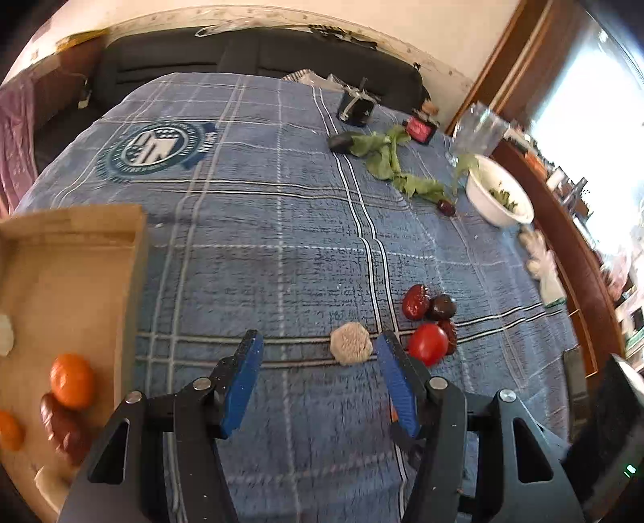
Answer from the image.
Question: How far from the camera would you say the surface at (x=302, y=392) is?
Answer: 13.7 cm

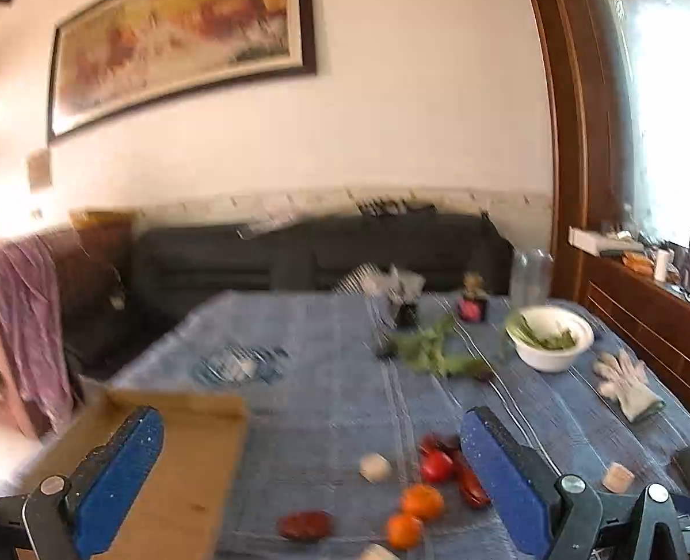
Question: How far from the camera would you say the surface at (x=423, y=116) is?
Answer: 153.3 cm

